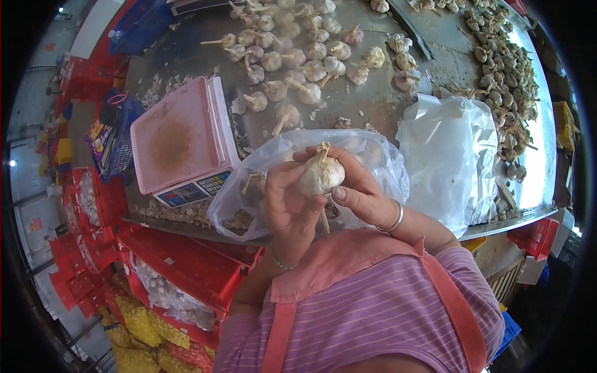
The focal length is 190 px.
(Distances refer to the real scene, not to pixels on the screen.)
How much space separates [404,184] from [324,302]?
0.32m

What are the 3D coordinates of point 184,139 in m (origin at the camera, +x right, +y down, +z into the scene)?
(-0.269, -0.111, 0.398)

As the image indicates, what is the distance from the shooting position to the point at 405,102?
1.341 ft

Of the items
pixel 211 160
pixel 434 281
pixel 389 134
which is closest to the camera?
pixel 434 281

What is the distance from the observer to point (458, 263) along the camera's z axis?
0.18 meters

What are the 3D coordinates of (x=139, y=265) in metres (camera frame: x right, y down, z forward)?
(-0.730, 0.378, 0.613)

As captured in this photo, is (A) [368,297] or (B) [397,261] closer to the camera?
(A) [368,297]

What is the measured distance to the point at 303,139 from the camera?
37.4 cm

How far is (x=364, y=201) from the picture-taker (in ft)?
0.66

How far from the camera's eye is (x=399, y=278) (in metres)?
0.19

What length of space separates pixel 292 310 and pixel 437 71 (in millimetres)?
665

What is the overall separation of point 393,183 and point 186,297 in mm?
732

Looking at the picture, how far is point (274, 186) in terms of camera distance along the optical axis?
208 millimetres

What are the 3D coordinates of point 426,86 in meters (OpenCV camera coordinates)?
(0.363, -0.275, 0.383)

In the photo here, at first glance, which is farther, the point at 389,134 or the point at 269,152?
the point at 389,134

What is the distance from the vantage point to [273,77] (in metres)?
0.46

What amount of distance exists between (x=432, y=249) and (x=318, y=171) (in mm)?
244

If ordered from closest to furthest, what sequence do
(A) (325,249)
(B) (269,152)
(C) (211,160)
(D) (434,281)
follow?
(D) (434,281) < (A) (325,249) < (B) (269,152) < (C) (211,160)

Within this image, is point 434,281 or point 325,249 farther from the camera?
point 325,249

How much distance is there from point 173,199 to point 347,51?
2.131 feet

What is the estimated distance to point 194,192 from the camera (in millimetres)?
488

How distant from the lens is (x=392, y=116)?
0.42 m

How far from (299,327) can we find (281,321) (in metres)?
0.03
